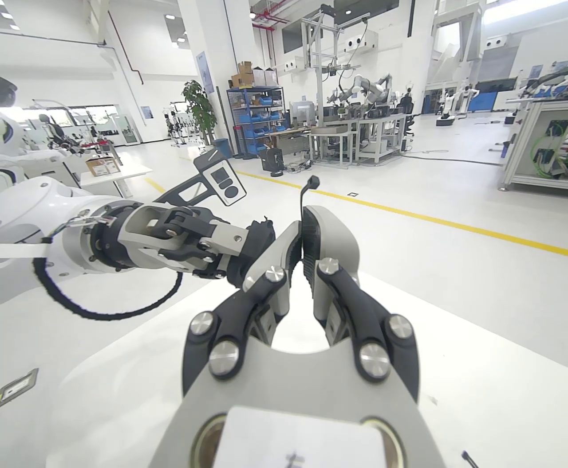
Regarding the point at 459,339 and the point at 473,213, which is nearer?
the point at 459,339

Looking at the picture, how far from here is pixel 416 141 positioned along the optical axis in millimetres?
5292

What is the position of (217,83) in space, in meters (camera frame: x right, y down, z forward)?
(-2.020, -3.273, 4.743)

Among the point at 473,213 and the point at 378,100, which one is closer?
the point at 473,213

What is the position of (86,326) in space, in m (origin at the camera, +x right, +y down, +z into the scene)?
(-1.394, 0.697, 1.280)

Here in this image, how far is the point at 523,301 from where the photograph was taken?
1.143 meters

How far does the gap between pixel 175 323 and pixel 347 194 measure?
2534 mm

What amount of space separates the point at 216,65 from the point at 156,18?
12.501 feet

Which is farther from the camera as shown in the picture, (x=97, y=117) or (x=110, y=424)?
(x=97, y=117)

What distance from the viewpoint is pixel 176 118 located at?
6402 mm

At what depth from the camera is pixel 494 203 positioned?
212.5cm

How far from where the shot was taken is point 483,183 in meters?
2.601

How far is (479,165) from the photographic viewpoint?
3193 millimetres

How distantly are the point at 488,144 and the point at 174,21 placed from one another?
9510mm

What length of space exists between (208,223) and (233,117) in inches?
236.99

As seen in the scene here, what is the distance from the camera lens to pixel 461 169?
10.244 feet

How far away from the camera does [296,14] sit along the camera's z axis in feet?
21.098

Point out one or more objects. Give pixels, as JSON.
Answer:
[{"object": "thin black plastic strap", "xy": [313, 182]}]
